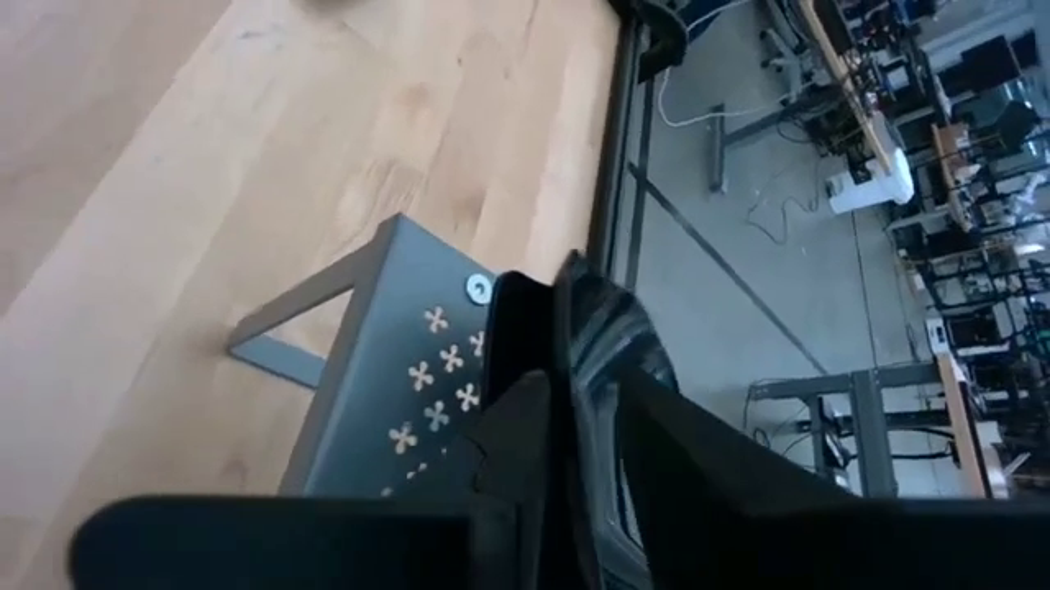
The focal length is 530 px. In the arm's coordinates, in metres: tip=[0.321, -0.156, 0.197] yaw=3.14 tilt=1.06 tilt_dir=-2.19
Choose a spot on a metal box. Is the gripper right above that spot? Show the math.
Metal box: at (386, 412)
Where the gripper would land: (579, 389)
Error right in the image ≈ -0.017 m
Error up in the image ≈ 0.000 m
Image right, in the arm's axes = (cos(yaw), sin(yaw)) = (cos(3.14), sin(3.14)) = (-1.000, 0.002)
Image up, in the arm's axes = (-sin(yaw), cos(yaw)) = (-0.002, -1.000)
Move = error right × image right + error up × image up = -0.017 × (-1.000, 0.002) + 0.000 × (-0.002, -1.000) = (0.017, 0.000) m
Target = tip + move = (0.321, -0.156) + (0.017, 0.000) = (0.338, -0.156) m
Distance to move = √(0.017² + 0.000²) = 0.017 m
Lined up (within 0.02 m)? 0.017 < 0.02, so yes
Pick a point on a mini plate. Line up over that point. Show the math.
Mini plate: at (599, 351)
Where the gripper would land: (579, 389)
Error right in the image ≈ 0.003 m
Error up in the image ≈ 0.008 m
Image right, in the arm's axes = (cos(yaw), sin(yaw)) = (cos(3.14), sin(3.14)) = (-1.000, 0.002)
Image up, in the arm's axes = (-sin(yaw), cos(yaw)) = (-0.002, -1.000)
Move = error right × image right + error up × image up = 0.003 × (-1.000, 0.002) + 0.008 × (-0.002, -1.000) = (-0.003, -0.008) m
Target = tip + move = (0.321, -0.156) + (-0.003, -0.008) = (0.318, -0.164) m
Distance to move = √((-0.003)² + (-0.008)²) = 0.009 m
Lined up already (within 0.02 m)? 0.009 < 0.02, so yes
